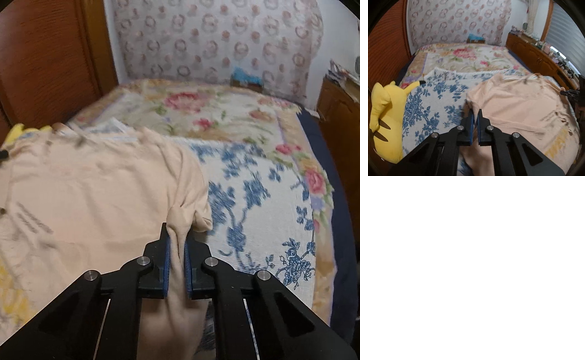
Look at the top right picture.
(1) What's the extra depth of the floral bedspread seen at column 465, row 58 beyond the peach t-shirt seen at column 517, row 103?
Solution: Around 25.4 in
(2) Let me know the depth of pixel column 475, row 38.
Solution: Around 60.9 in
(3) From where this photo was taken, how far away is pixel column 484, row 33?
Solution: Around 62.8 in
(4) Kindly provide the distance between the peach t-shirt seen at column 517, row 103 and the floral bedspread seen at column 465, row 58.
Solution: Around 30.3 in
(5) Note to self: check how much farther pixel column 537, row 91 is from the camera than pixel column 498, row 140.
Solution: Around 6.5 in
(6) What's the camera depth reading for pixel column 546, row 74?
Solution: Around 39.6 in
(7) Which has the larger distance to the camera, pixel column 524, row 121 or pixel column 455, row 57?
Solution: Pixel column 455, row 57
